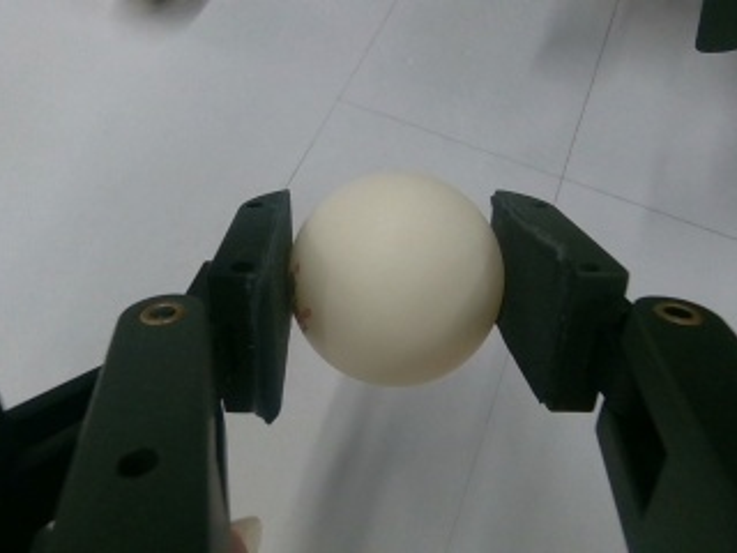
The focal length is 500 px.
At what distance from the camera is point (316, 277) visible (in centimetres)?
7.8

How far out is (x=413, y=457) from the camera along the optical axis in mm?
144

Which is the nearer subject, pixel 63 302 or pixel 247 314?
pixel 247 314

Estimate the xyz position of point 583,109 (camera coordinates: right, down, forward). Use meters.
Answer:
(0.088, -0.068, 0.205)

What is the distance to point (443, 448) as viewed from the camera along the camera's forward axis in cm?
14.5

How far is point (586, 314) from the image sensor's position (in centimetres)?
6.6

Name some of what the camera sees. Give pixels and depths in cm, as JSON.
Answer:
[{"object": "cream egg", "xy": [397, 277], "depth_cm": 7.3}]

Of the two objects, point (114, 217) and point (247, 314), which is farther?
point (114, 217)

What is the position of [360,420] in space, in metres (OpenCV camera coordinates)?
(-0.002, 0.042, 0.147)

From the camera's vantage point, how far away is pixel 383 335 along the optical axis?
0.242 feet

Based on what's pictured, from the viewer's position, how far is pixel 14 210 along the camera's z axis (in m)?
0.17

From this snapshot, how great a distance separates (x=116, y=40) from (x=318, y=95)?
0.304 ft

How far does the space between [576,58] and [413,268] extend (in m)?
0.19

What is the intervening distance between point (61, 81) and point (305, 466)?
0.593 feet

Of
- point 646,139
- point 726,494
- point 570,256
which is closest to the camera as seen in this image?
point 726,494

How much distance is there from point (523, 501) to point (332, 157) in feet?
0.43

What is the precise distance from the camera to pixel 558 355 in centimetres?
6.8

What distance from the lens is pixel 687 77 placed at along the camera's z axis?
21.5cm
